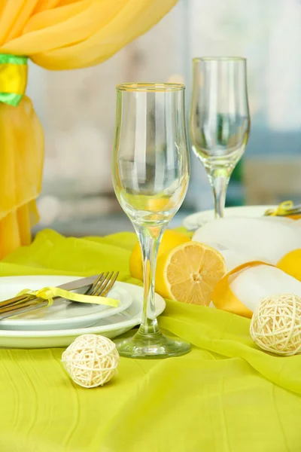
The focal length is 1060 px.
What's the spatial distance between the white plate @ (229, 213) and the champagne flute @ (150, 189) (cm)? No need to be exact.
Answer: 46 cm
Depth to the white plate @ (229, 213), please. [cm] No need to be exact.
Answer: 117 cm
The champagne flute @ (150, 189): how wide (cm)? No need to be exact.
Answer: 5 cm
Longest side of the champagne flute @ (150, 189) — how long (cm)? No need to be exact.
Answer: 18 cm
